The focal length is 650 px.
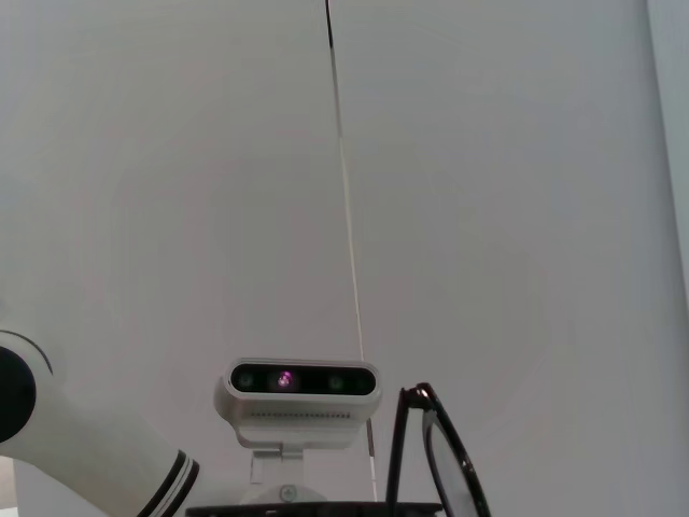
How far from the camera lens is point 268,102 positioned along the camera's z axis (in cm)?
79.4

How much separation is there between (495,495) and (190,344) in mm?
413

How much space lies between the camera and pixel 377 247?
0.800 m

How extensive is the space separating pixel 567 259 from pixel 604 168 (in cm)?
12.3

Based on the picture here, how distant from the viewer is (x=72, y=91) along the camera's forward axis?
2.526 feet

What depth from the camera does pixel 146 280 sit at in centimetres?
77.0

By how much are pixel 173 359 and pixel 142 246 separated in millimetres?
138

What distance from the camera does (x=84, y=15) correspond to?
774mm

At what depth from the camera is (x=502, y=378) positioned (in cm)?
80.6

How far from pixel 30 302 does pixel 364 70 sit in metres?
0.479

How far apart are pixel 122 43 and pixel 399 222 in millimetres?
392

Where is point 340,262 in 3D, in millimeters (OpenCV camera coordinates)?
(-14, 3, 794)

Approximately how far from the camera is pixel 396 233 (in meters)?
0.803

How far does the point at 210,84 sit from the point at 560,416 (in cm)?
58.8

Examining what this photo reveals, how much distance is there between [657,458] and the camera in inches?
32.28

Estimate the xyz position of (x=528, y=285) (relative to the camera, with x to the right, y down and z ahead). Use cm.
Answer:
(21.9, 3.2, 81.4)

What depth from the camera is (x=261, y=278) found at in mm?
783

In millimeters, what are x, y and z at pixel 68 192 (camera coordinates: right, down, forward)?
(-329, -79, 764)
